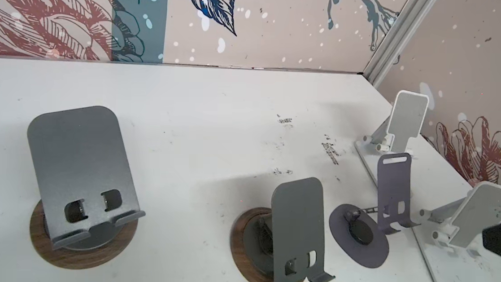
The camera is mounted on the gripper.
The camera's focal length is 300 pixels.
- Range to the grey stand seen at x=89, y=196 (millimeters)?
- 251 mm.
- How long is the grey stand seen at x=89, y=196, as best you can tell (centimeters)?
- 12.0 cm.
